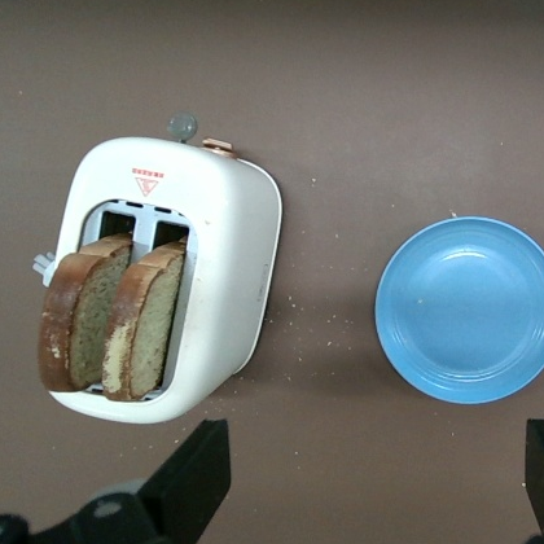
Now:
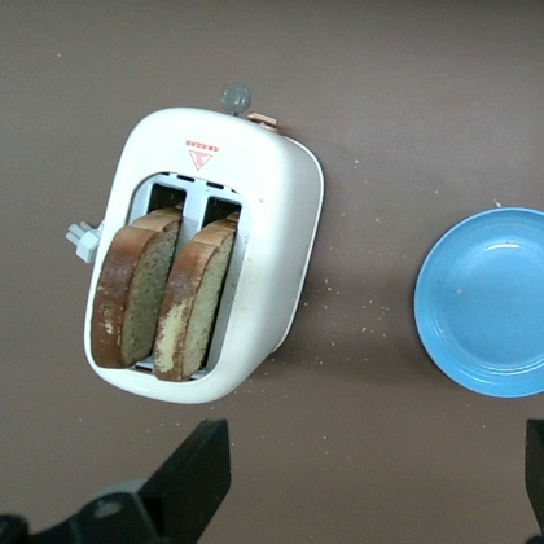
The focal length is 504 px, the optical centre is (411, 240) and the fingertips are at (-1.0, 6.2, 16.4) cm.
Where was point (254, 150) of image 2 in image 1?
[198, 175]
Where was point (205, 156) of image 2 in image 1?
[151, 182]
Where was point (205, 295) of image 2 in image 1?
[154, 316]
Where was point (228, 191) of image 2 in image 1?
[176, 214]
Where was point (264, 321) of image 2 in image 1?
[219, 340]
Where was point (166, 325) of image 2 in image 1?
[111, 347]
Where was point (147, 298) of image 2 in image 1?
[97, 322]
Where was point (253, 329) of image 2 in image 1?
[206, 347]
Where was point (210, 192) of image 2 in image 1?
[158, 216]
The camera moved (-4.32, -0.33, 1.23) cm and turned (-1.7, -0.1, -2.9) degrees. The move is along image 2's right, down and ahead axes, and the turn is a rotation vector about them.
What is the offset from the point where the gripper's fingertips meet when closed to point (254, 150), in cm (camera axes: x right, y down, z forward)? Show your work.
Match in image 1: (198, 175)
Lens distortion: small
Without the rotation = (198, 175) rotated by (1.7, 0.1, 2.9) degrees = (202, 149)
Shift in x = 202 - 254 = -52 px
Pixels from centre = 202 - 411 = -209 px
Depth = (focal length * move right - pixels from centre * move ahead) / shift = (504 * (-4.32) - (-209) * 1.23) / (-52) = (-2177.28 - (-257.07)) / (-52) = -1920.21 / (-52) = 36.9 cm
Right of the camera = (x - centre x) * depth / focal length = (254 - 411) * 36.9 / 504 = -11.5 cm
Down from the camera = (y - centre y) * depth / focal length = (150 - 240) * 36.9 / 504 = -6.6 cm
Offset = (right, down, depth) - fingertips = (-11.5, -6.6, 36.9) - (-1.0, 6.2, 16.4) = (-10.5, -12.8, 20.5) cm
Would the fingertips close on that exact spot? no
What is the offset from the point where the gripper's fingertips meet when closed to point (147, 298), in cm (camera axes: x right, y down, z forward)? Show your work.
Match in image 1: (97, 322)
Lens distortion: small
Without the rotation = (97, 322) rotated by (1.7, 0.1, 2.9) degrees = (96, 291)
Shift in x = 96 - 147 = -51 px
Pixels from centre = 96 - 411 = -315 px
Depth = (focal length * move right - pixels from centre * move ahead) / shift = (504 * (-4.32) - (-315) * 1.23) / (-51) = (-2177.28 - (-387.45)) / (-51) = -1789.83 / (-51) = 35.1 cm
Right of the camera: about -18.6 cm
Down from the camera: about 4.1 cm
Offset = (right, down, depth) - fingertips = (-18.6, 4.1, 35.1) - (-1.0, 6.2, 16.4) = (-17.6, -2.1, 18.7) cm
Would the fingertips close on that exact spot? no
